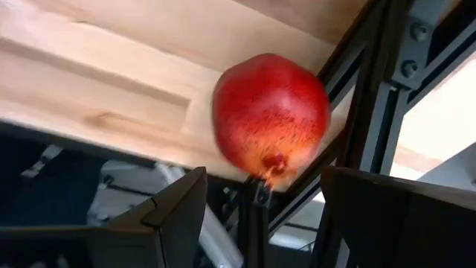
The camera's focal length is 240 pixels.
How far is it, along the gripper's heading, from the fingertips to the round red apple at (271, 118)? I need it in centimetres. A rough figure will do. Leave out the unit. 3
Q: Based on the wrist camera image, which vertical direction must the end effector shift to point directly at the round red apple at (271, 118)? up
